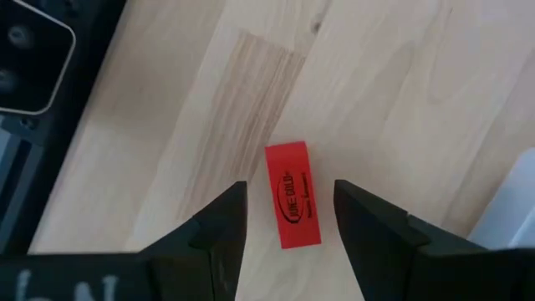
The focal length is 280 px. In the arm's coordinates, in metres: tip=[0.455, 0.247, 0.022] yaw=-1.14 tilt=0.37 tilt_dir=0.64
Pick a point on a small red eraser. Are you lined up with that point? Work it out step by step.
Small red eraser: pixel (292, 206)
Going straight down, the gripper lands at: (292, 191)
Gap right in the picture ≈ 0.000 m
Gap up in the picture ≈ -0.008 m
Picture right, in the arm's axes = (cos(yaw), sin(yaw)) = (cos(-1.14), sin(-1.14)) = (0.418, -0.909)
Picture up, in the arm's axes = (-sin(yaw), cos(yaw)) = (0.909, 0.418)
Move = gap right * picture right + gap up * picture up = 0.000 * (0.418, -0.909) + (-0.008) * (0.909, 0.418) = (-0.007, -0.003) m
Target = tip + move = (0.455, 0.247) + (-0.007, -0.003) = (0.448, 0.244) m
Length of the move = sqrt((-0.007)^2 + (-0.003)^2) = 0.008 m
Lined up (within 0.02 m)? 0.008 < 0.02, so yes
